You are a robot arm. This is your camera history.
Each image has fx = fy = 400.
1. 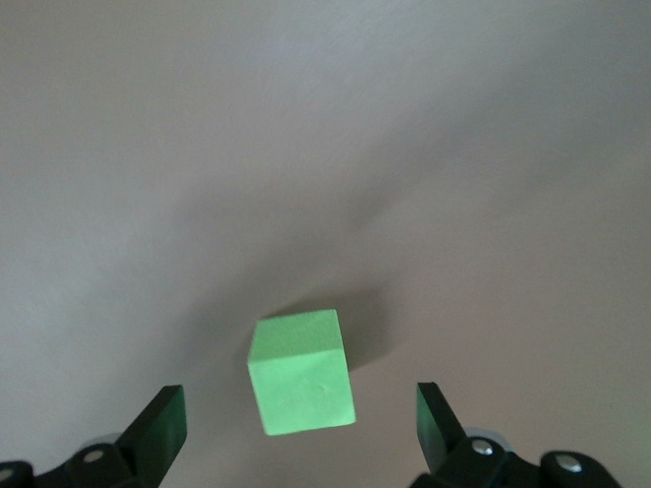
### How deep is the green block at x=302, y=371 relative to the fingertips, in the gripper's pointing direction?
About 2.3 inches.

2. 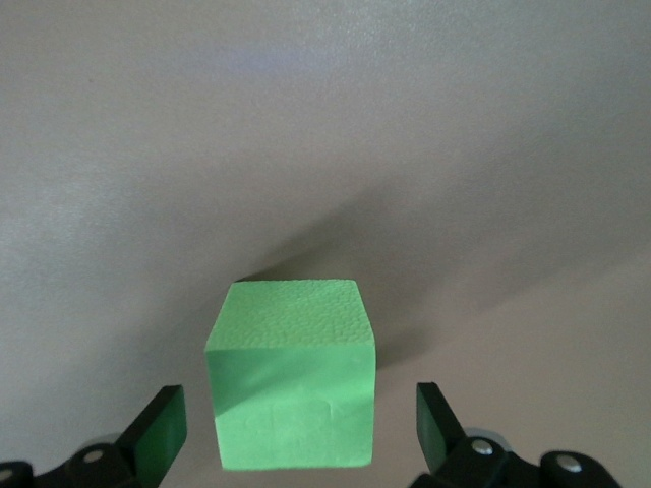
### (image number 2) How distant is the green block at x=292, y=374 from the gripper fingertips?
About 1.3 inches.

